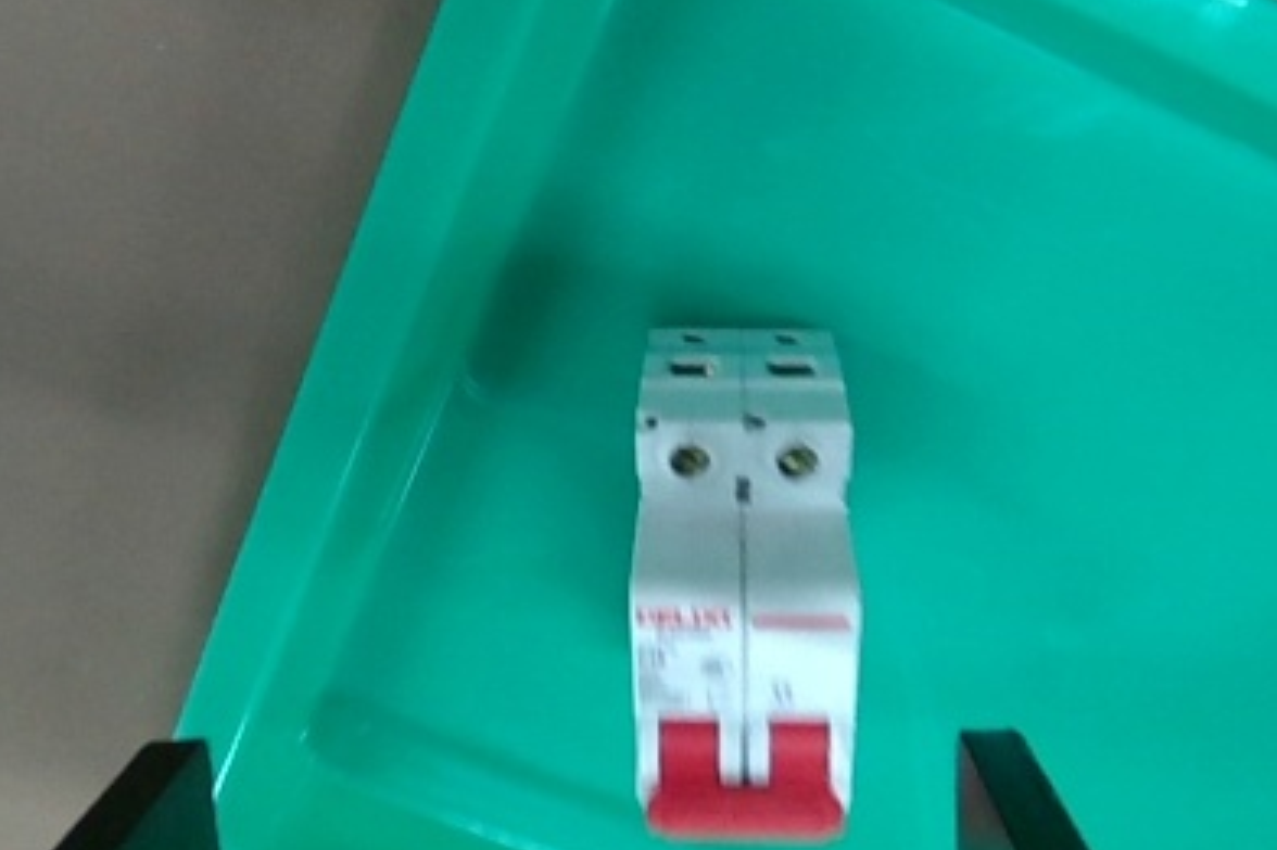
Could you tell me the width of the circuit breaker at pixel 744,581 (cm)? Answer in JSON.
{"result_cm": 3.4}
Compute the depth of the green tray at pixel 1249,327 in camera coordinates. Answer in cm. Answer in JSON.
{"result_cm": 23.8}
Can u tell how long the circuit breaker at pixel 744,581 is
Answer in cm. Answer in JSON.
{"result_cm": 8.8}
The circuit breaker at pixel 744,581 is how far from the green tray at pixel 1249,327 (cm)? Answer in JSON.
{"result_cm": 11.5}
